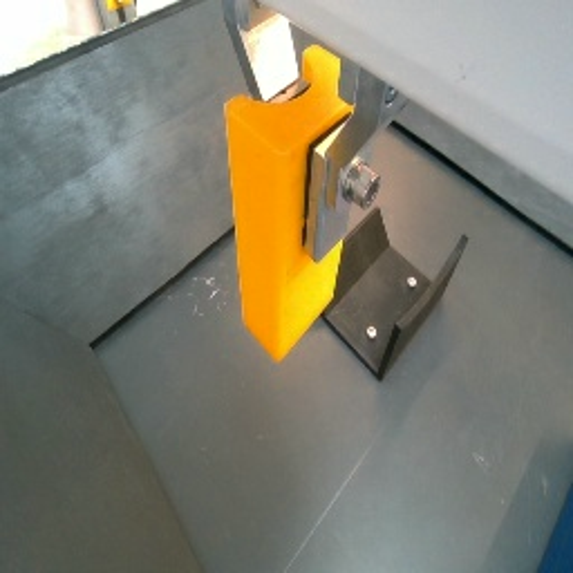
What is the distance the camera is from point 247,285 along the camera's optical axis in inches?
6.71

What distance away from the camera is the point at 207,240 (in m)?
0.427

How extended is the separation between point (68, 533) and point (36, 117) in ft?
0.963

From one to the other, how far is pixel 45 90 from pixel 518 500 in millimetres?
533

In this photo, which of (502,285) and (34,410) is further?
(502,285)

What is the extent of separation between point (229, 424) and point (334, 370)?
4.49 inches

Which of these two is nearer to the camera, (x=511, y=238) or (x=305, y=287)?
(x=305, y=287)

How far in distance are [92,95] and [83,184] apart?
0.239 feet

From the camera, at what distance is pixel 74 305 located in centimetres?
35.9

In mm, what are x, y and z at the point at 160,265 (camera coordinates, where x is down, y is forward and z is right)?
(-20, 400, -137)

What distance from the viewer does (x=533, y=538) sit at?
29.3 cm

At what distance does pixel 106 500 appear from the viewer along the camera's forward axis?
261 mm

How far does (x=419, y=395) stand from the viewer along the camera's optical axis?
1.155 ft

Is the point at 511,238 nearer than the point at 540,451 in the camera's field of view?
No

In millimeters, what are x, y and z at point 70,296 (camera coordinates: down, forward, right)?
(6, 357, -215)

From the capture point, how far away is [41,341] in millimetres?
325

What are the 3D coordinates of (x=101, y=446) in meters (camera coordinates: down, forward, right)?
(0.098, 0.289, -0.148)

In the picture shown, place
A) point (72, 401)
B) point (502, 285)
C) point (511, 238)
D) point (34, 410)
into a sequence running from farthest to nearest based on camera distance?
point (511, 238), point (502, 285), point (72, 401), point (34, 410)

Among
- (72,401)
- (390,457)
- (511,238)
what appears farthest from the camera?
(511,238)

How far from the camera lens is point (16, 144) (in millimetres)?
337

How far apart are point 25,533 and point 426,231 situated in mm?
457

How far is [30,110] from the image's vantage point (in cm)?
34.2

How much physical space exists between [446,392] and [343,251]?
0.153 m
